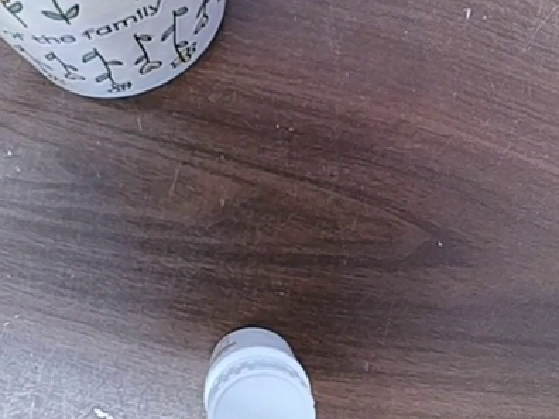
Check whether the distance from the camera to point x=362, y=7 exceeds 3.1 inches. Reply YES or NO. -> YES
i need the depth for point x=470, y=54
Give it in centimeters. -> 19.5 centimeters
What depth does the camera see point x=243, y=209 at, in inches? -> 7.1 inches
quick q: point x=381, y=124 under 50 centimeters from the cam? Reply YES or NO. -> YES
